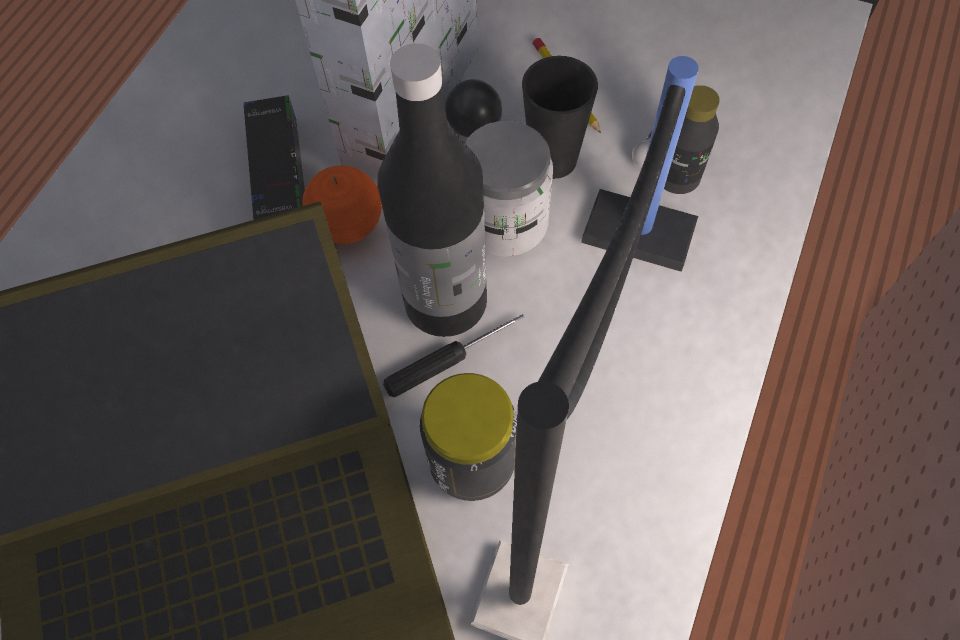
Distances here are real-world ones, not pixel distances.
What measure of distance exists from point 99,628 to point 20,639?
0.195 feet

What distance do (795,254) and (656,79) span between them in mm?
240

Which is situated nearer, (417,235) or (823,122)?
(417,235)

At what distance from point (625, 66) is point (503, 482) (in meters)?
0.473

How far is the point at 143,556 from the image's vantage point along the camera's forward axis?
65.9 centimetres

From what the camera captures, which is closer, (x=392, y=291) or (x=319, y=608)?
(x=319, y=608)

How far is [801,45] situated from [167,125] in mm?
672

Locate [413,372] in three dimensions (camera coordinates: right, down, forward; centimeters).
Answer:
(-5.7, 4.5, 71.7)

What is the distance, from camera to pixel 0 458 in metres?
0.633

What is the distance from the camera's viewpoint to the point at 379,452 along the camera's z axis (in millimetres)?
693

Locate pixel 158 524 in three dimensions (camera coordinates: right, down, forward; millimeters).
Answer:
(-256, 163, 670)

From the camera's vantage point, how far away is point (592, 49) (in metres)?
0.901

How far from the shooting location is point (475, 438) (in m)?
0.595

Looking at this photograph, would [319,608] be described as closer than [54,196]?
Yes

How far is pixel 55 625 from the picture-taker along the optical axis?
0.638 metres

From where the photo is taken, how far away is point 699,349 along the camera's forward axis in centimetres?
74.1

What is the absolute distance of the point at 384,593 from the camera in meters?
0.643

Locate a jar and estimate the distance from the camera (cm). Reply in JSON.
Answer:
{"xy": [513, 185], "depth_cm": 69.6}
